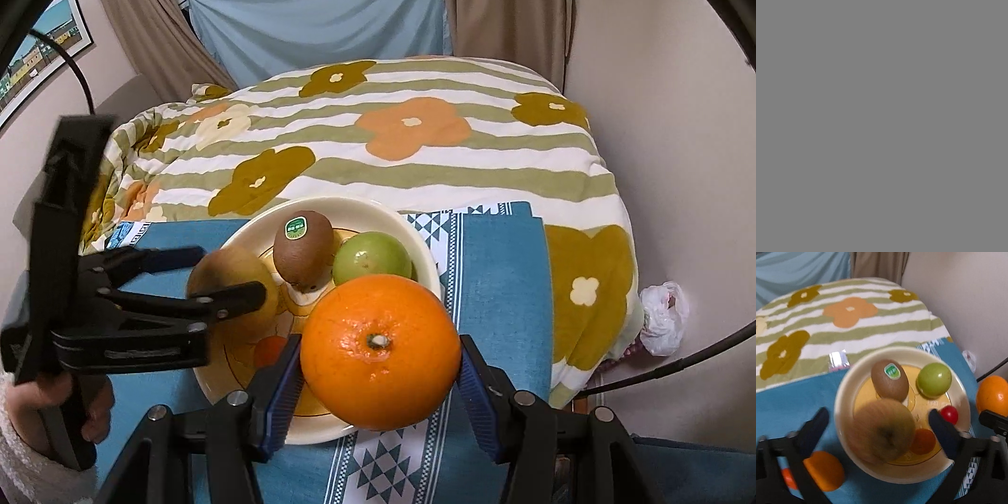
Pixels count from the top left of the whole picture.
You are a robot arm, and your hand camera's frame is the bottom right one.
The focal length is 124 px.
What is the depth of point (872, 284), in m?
0.744
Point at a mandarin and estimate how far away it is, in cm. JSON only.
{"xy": [824, 470], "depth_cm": 9.3}
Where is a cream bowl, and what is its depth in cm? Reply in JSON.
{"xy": [848, 395], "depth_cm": 15.9}
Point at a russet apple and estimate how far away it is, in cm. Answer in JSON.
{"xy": [882, 431], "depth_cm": 10.1}
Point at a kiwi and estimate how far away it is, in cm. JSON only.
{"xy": [889, 379], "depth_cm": 15.4}
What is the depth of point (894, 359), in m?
0.198
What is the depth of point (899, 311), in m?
0.602
